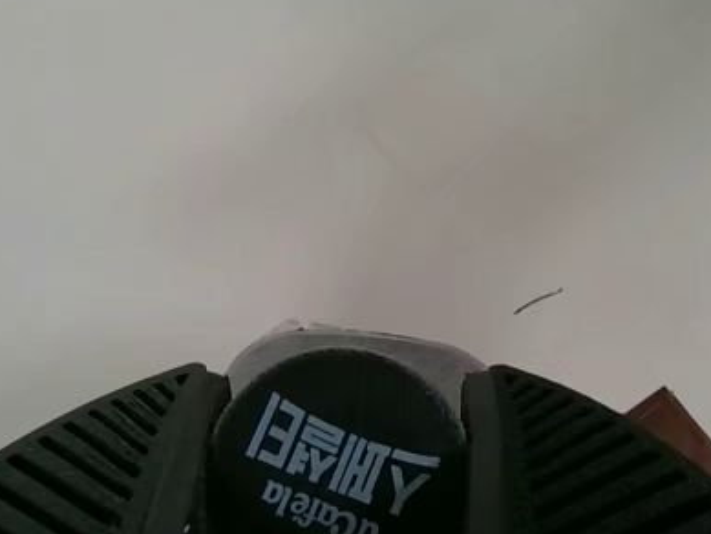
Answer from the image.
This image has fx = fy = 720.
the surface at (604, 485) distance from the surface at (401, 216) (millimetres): 216
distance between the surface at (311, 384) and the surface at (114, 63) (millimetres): 270
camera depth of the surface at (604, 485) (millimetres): 89
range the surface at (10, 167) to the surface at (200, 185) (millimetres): 82
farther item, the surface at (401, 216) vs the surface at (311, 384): surface at (401, 216)
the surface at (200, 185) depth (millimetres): 308
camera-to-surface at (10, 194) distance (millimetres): 309
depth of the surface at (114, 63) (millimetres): 331
